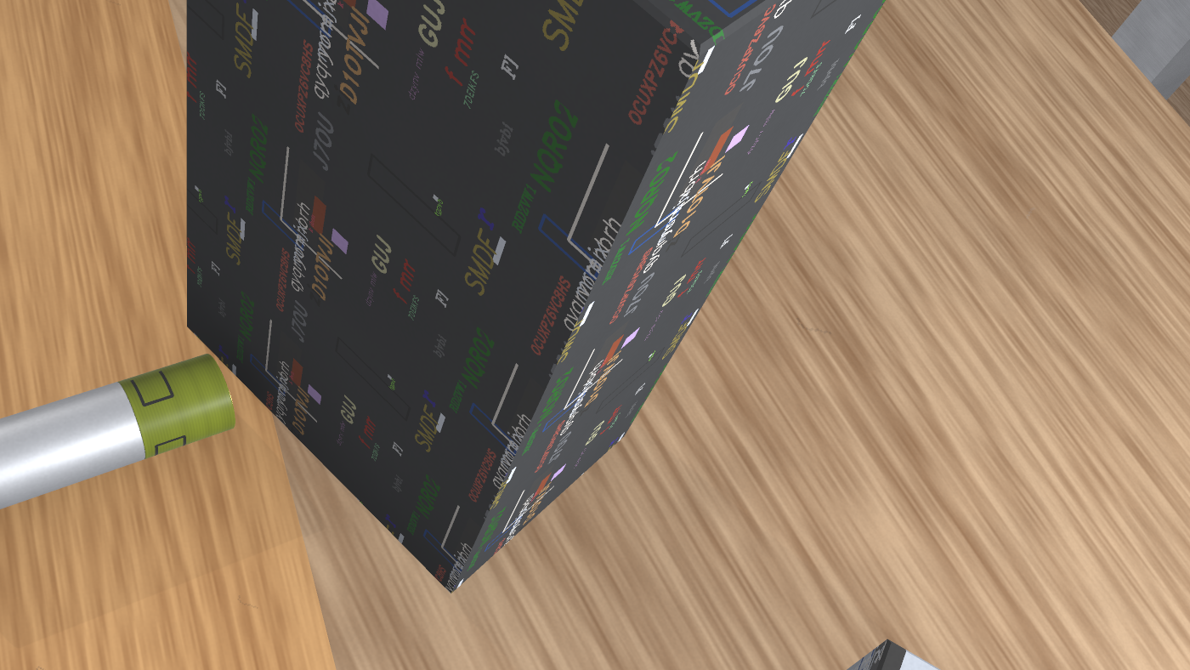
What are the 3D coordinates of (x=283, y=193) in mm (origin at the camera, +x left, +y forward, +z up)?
(58, 240, 26)

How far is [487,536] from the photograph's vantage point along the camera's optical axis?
0.908 feet

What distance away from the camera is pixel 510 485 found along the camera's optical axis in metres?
0.26

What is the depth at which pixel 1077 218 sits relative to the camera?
0.42m

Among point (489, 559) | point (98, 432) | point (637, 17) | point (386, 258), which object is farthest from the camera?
point (489, 559)

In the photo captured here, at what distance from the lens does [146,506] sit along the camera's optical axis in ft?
0.94

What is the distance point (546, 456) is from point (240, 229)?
77 mm

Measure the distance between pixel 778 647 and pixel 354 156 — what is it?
0.16 meters

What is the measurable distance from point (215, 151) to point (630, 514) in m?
0.13

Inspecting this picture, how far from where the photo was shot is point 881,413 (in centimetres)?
35.4

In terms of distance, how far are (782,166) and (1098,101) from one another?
26.4 centimetres

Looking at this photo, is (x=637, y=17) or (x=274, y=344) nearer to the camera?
(x=637, y=17)

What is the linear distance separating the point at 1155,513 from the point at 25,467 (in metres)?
0.29

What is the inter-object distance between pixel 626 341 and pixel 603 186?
0.07 m

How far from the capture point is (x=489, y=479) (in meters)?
0.25

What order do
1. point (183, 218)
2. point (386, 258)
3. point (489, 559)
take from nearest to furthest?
point (386, 258) < point (489, 559) < point (183, 218)

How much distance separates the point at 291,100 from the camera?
0.22 m

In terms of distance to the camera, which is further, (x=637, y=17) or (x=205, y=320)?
(x=205, y=320)

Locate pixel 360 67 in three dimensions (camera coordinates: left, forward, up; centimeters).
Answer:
(3.6, 20.0, 4.2)

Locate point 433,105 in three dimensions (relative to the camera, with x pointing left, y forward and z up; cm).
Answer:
(2.4, 19.3, 3.4)

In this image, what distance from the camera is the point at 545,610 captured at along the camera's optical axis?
299 mm

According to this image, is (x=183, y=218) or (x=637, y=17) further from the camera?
(x=183, y=218)

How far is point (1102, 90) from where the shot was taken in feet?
1.50
